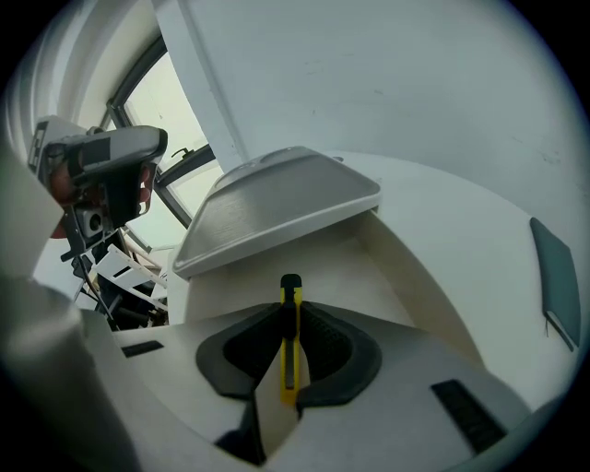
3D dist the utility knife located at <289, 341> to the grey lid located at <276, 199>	13.0 cm
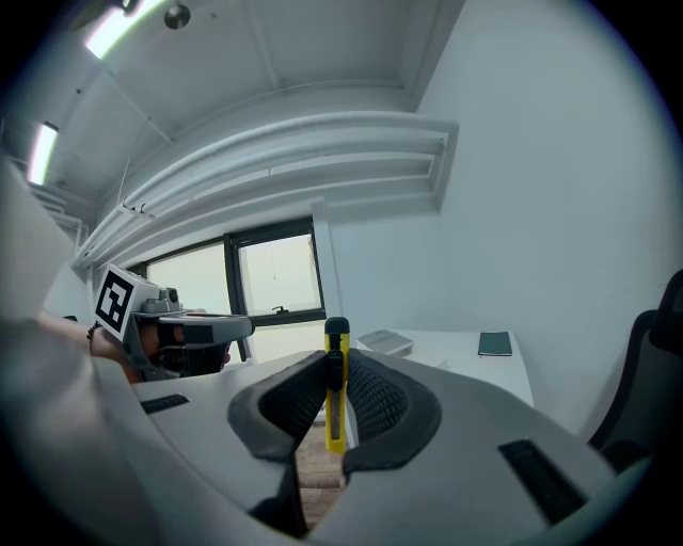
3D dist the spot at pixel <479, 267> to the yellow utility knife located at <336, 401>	113.4 cm
